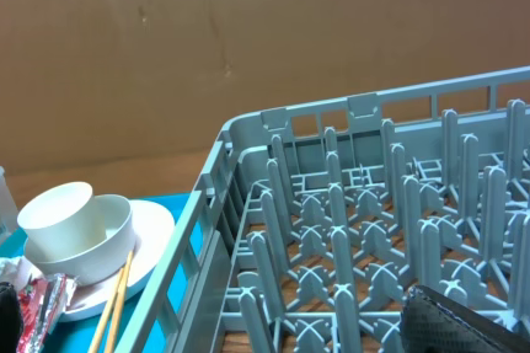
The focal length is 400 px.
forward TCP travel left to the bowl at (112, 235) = 25.0 cm.
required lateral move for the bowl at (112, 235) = Left.
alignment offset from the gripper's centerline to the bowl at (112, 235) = 9.6 cm to the left, 15.7 cm down.
